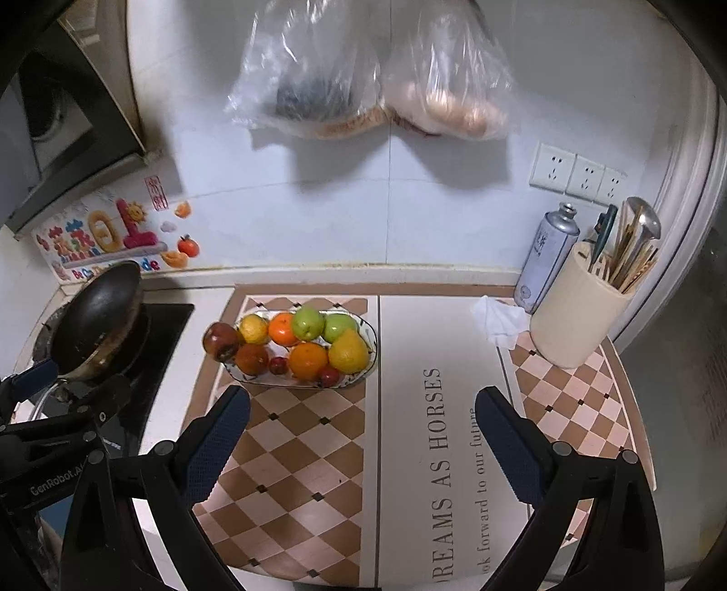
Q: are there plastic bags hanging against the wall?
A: yes, there are
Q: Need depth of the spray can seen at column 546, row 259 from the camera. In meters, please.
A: 0.441 metres.
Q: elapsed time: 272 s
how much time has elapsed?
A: 272 seconds
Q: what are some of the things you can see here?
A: fruit, a pan, utensils, hanging plastic bags, wall sockets
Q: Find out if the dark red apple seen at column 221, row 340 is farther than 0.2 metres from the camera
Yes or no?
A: Yes.
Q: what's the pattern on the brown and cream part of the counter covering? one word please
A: checkered
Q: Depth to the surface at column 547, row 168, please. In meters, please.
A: 0.380 metres.
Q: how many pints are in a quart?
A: 2 pints
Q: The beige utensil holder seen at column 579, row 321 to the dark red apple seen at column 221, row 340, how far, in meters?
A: 0.588 metres.
